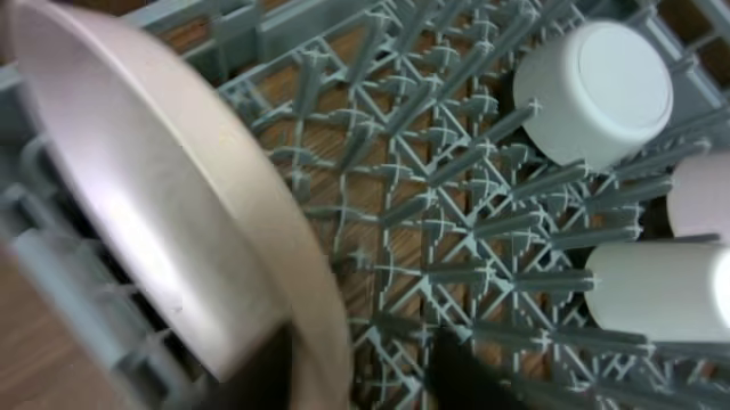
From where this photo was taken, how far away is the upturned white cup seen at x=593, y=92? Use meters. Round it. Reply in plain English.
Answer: In this image, the depth of the upturned white cup seen at x=593, y=92 is roughly 0.25 m.
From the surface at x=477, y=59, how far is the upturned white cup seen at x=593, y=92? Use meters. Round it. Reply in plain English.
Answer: The real-world distance between the surface at x=477, y=59 and the upturned white cup seen at x=593, y=92 is approximately 0.08 m.
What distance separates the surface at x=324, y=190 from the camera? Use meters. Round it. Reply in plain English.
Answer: The surface at x=324, y=190 appears at a camera distance of 0.28 m.
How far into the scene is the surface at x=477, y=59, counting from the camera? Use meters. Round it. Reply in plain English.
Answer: From where the picture was taken, the surface at x=477, y=59 is about 0.25 m away.
